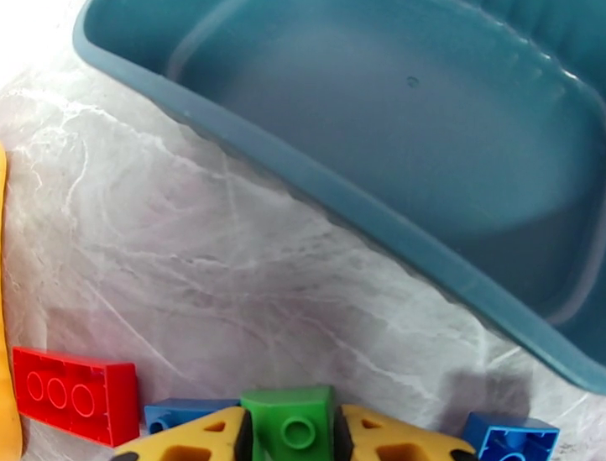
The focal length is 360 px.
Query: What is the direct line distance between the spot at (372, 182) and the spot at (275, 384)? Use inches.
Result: 3.1 inches or so.
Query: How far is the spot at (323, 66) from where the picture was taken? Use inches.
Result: It's roughly 5.6 inches from the lens.
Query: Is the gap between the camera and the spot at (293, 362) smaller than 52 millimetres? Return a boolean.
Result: false
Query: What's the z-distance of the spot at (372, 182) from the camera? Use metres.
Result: About 0.126 metres.
